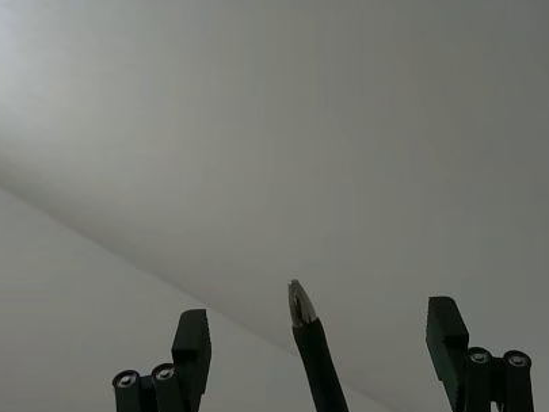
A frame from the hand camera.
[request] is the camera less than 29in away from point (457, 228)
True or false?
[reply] True.
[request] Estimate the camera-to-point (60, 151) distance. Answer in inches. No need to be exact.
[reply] Approx. 26in.
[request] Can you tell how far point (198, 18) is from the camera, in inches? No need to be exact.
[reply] Approx. 14in.
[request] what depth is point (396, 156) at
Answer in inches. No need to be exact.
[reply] Approx. 14in.
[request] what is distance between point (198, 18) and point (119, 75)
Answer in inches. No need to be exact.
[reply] Approx. 5in.
